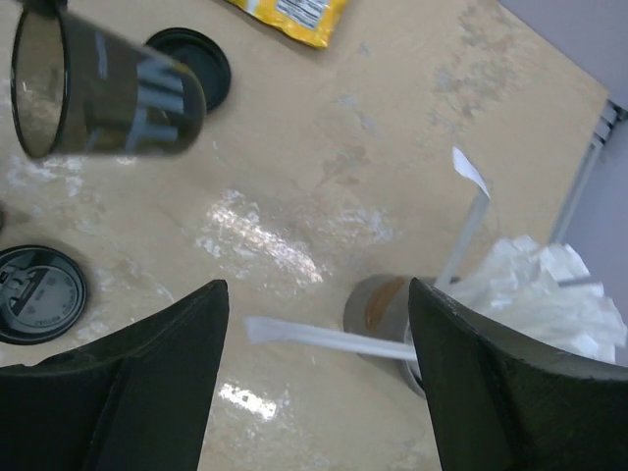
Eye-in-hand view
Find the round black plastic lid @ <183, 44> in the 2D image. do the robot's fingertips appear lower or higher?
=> lower
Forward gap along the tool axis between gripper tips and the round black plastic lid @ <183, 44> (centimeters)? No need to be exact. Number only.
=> 34
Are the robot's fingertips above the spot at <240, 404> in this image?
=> yes
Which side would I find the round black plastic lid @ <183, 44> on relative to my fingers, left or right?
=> left
